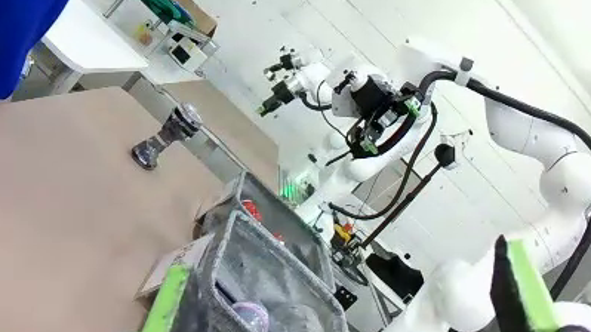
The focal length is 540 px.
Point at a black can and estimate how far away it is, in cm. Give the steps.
Position in the image: (160, 140)
Opposite edges: (139, 164), (194, 111)
Size in pixels = √((194 - 139)² + (164 - 111)²) = 76 px
Actual size ≈ 13.0 cm
Distance = focal length · actual size / size in pixels = 540 · 13.0 / 76 = 92.4 cm
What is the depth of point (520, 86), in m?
3.620
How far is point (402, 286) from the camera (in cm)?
214.8
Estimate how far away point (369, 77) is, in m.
0.957
